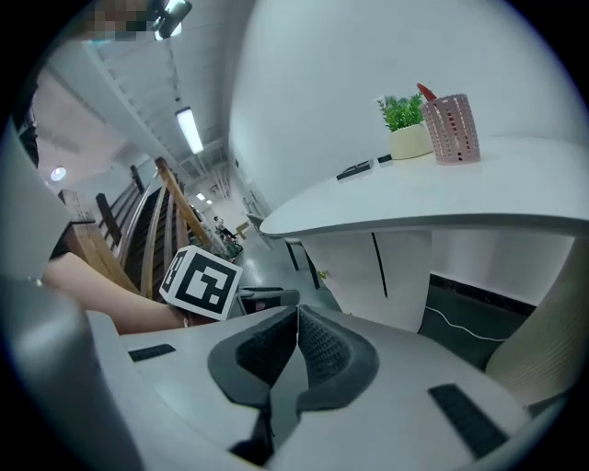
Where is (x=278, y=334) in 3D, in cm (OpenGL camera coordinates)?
(-1.3, -6.6, -8.2)

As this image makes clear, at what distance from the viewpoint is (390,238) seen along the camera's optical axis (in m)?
0.239

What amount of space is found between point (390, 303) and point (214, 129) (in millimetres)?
3606

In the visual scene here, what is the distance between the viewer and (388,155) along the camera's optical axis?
369mm

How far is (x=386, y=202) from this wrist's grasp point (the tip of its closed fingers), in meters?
0.148

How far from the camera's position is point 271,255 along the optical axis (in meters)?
2.324

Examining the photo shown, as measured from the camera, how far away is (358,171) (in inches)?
15.86

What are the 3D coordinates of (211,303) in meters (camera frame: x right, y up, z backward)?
(-0.087, -0.067, -0.119)

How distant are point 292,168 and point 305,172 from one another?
0.634 feet

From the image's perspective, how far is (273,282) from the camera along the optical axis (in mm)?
1585

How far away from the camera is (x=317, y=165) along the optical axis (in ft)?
3.079

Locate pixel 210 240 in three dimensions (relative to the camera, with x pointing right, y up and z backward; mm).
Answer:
(-1536, -69, -2220)

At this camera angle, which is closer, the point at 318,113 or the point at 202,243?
the point at 318,113

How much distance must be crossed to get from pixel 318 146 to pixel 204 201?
415.4 centimetres

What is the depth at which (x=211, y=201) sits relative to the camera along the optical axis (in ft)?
12.429

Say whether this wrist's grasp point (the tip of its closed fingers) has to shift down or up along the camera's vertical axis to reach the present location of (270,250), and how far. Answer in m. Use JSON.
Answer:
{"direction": "down", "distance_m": 0.211}

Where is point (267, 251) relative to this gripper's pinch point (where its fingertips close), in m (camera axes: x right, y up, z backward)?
(-0.570, -0.233, -2.504)

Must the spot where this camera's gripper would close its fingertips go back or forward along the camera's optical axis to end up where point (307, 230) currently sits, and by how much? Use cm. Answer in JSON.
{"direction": "forward", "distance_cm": 8.6}

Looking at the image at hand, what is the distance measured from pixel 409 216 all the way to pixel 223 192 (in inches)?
185.56

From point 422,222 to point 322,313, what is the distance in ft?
0.376

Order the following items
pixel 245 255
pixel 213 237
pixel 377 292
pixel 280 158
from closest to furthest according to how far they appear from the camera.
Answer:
pixel 377 292 → pixel 280 158 → pixel 213 237 → pixel 245 255

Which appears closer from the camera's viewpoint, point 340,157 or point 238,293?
point 238,293

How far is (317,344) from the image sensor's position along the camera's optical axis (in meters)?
0.079

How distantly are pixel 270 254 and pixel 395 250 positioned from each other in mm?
2297

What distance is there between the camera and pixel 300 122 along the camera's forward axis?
800mm

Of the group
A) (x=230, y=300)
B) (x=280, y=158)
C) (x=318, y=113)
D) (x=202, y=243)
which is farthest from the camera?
(x=202, y=243)

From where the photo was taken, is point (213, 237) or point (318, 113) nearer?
point (318, 113)
